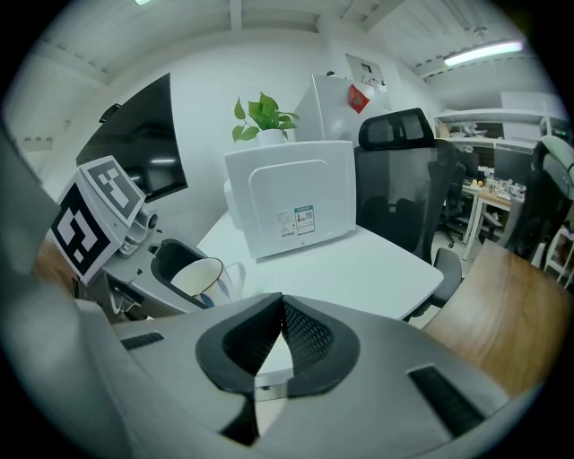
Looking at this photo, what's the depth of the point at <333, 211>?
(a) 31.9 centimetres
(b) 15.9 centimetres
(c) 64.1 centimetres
a
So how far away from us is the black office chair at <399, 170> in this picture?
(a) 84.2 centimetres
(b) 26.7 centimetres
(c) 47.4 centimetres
c
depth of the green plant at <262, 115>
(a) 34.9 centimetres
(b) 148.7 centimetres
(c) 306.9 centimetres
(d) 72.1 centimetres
a
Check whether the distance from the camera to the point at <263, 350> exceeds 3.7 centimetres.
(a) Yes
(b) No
a
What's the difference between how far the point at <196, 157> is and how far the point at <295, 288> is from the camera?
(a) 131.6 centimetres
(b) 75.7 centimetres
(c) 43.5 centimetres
b
